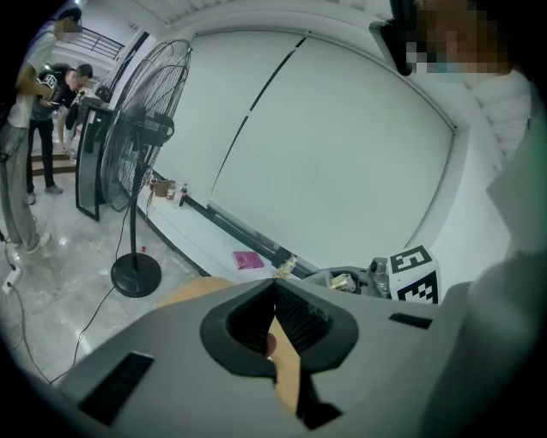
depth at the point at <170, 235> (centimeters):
104
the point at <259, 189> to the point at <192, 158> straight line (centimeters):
75
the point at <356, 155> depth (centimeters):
79
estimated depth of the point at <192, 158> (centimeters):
105
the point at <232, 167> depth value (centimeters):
99
